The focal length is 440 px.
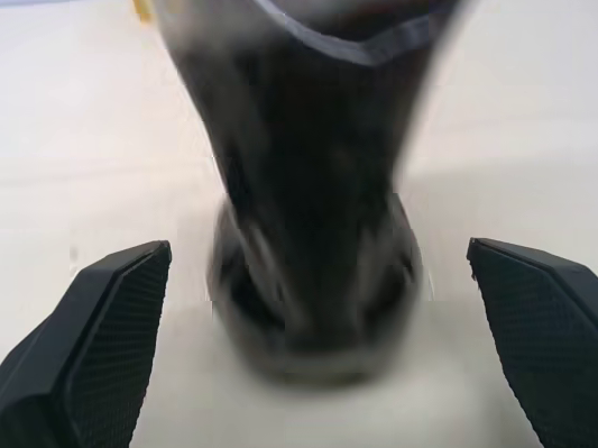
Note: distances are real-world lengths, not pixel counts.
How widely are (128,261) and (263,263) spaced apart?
0.03m

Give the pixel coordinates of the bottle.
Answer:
[313,224]

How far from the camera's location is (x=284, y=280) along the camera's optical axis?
8.0 centimetres

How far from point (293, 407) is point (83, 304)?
0.05m

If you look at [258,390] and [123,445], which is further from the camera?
[258,390]

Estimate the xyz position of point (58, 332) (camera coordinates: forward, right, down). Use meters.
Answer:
(0.063, -0.035, 0.016)

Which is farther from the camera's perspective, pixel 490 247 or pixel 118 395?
pixel 490 247

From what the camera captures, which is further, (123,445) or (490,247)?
(490,247)

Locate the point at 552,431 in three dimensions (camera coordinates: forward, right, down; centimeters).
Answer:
(7.4, 4.2, 3.4)

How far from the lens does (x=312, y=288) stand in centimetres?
7.9

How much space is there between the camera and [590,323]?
0.07 metres

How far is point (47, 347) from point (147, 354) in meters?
0.02

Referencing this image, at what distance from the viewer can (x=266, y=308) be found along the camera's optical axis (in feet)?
0.28

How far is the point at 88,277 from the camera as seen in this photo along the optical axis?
0.243 feet

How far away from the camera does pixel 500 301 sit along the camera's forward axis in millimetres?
90

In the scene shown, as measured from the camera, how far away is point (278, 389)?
91mm

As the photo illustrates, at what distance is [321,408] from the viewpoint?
0.308 feet
